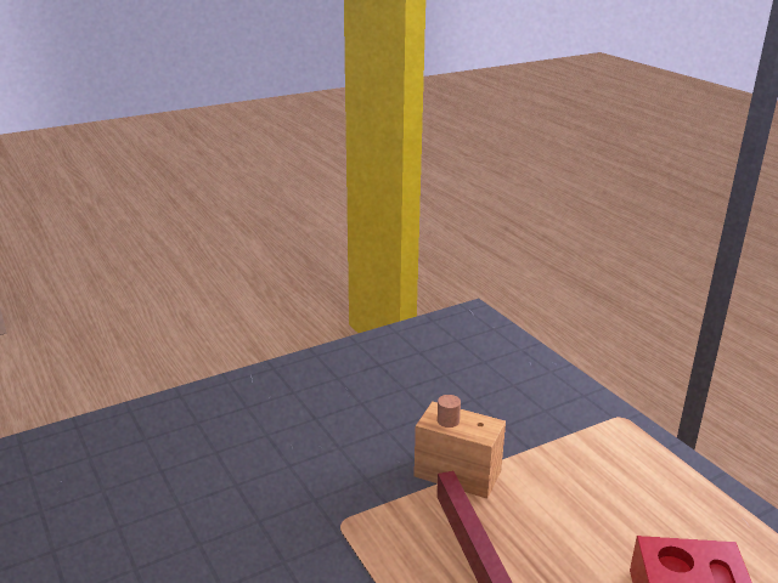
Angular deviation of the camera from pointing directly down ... 62°
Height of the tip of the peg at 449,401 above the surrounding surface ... 1.8 cm
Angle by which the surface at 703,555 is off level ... 1°
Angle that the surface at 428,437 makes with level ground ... 90°
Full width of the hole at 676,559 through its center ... 2.3 cm
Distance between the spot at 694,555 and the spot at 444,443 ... 18.8 cm
